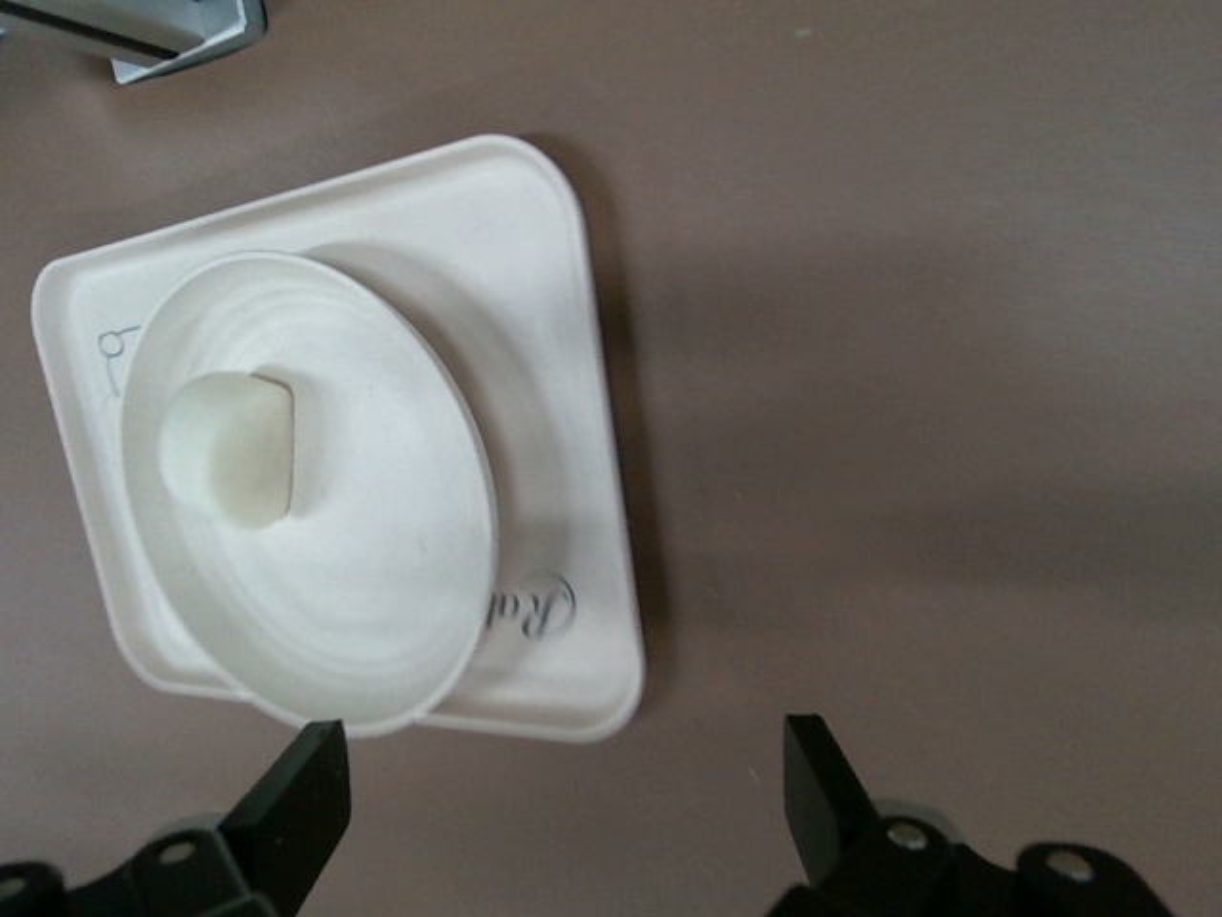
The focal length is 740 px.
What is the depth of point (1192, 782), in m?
0.214
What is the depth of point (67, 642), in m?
0.443
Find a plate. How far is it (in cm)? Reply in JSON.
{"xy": [365, 574], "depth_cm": 32.1}
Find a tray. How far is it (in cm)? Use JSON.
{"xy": [552, 287], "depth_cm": 25.7}
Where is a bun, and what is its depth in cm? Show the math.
Pixel: (226, 446)
Opposite edges: (227, 373), (227, 522)
Span in the image = 522 - 373 = 149 px
Physical span ≈ 6.4 cm
Depth = focal length * physical span / span in the image = 740 * 6.4 / 149 = 31.8 cm
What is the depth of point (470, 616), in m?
0.299
